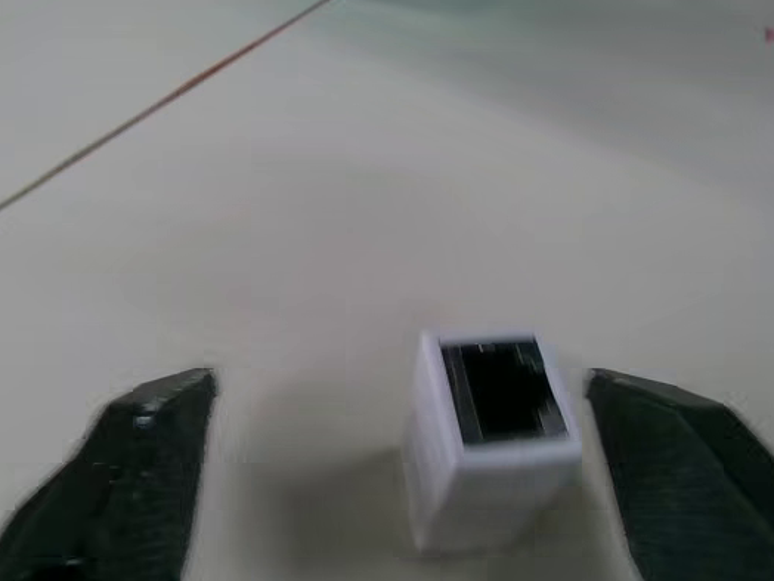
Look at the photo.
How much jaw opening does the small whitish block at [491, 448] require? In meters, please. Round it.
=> Probably around 0.03m.
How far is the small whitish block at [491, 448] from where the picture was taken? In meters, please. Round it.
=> It's 0.08m away.
